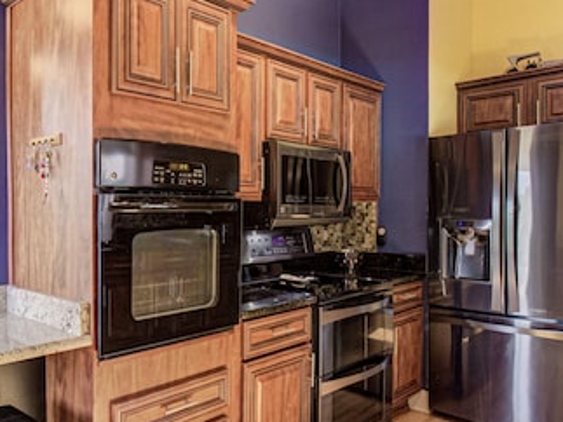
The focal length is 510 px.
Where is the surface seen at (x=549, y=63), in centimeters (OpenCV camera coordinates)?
(175, -98, 389)

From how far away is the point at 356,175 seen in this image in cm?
378

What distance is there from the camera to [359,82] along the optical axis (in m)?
3.77

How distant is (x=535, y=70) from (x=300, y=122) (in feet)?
5.70

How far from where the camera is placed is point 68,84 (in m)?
1.77

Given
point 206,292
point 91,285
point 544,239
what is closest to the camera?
point 91,285

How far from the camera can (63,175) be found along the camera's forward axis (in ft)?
5.83

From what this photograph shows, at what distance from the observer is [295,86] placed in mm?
3173

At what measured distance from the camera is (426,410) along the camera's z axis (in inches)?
148

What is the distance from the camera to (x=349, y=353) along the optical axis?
2.91 meters

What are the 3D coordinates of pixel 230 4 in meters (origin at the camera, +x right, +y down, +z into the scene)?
(-0.24, -0.91, 2.30)

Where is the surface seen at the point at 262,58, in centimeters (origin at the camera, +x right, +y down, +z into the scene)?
(-13, -84, 289)

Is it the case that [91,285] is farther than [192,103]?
No

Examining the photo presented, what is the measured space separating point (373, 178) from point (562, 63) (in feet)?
4.50

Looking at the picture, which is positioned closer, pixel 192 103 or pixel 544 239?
pixel 192 103

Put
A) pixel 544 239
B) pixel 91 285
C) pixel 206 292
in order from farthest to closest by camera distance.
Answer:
pixel 544 239 > pixel 206 292 > pixel 91 285

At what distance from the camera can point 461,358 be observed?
11.8 feet

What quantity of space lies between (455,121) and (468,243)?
1053mm

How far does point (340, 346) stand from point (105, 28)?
198 centimetres

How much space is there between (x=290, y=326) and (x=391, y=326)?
0.93 metres

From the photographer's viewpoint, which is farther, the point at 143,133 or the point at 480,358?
the point at 480,358

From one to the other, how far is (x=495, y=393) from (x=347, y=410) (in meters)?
1.12

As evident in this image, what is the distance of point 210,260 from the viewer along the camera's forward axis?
6.92ft
